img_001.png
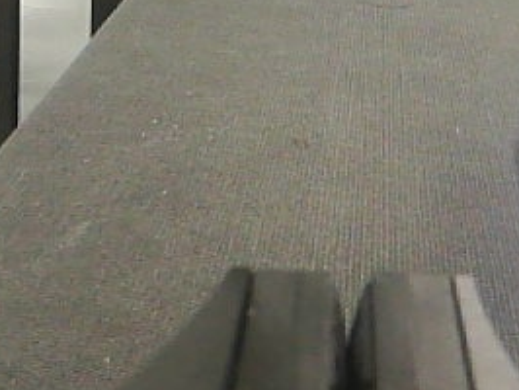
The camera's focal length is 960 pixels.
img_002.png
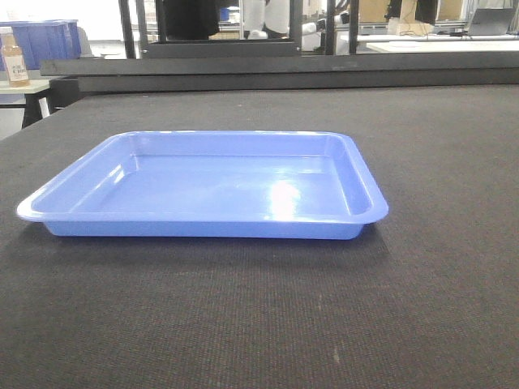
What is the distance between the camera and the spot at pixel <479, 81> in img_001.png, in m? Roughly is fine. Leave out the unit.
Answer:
0.60
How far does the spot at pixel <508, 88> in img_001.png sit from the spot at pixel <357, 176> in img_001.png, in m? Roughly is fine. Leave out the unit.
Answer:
0.17
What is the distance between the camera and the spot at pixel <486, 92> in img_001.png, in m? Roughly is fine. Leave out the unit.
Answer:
0.58
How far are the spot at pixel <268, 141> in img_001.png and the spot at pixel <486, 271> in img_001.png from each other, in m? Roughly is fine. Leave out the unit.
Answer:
0.14
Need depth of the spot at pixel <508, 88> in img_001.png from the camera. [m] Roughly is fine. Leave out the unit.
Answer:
0.59
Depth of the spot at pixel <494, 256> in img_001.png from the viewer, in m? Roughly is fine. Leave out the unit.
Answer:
0.42
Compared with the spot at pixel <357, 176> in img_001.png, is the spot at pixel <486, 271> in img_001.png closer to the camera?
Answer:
Yes.
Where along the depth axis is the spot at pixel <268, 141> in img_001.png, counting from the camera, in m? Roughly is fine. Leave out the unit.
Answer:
0.49
